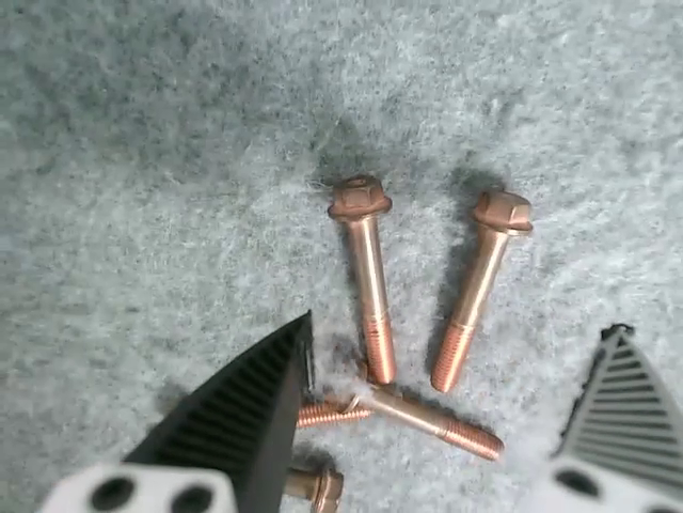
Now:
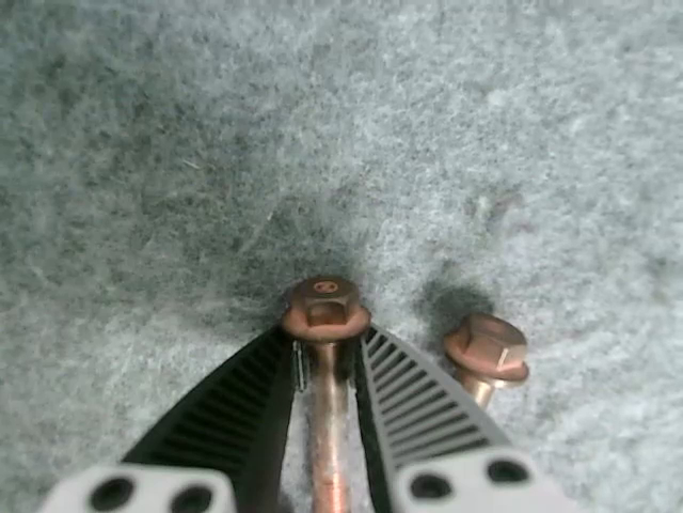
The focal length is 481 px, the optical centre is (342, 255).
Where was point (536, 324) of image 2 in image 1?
[538, 198]
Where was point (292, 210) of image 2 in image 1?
[353, 117]
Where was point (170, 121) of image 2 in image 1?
[262, 53]
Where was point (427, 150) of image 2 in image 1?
[452, 65]
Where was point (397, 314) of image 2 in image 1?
[433, 195]
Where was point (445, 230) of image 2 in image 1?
[467, 126]
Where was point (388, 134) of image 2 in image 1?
[424, 54]
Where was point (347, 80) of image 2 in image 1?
[391, 14]
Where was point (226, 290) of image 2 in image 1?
[305, 181]
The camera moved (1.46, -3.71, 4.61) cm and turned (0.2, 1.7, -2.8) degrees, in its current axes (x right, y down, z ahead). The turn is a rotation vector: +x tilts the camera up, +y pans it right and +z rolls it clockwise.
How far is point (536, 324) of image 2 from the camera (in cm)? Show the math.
Same point in image 1: (538, 198)
Lens distortion: small
Corrected for the turn = (538, 198) rotated by (-0.2, -1.7, 2.8) degrees = (524, 210)
Parallax in y = 210 - 324 = -114 px
Pixels from centre = 210 - 255 = -45 px
Depth = (focal length * move down - pixels from centre * move ahead) / parallax = (481 * (-3.71) - (-45) * 4.61) / (-114) = (-1784.51 - (-207.45)) / (-114) = -1577.06 / (-114) = 13.8 cm
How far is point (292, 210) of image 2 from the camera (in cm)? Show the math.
Same point in image 1: (353, 117)
Lens distortion: small
Corrected for the turn = (353, 117) rotated by (-0.2, -1.7, 2.8) degrees = (345, 119)
Parallax in y = 119 - 210 = -91 px
Pixels from centre = 119 - 255 = -136 px
Depth = (focal length * move down - pixels from centre * move ahead) / parallax = (481 * (-3.71) - (-136) * 4.61) / (-91) = (-1784.51 - (-626.96)) / (-91) = -1157.55 / (-91) = 12.7 cm
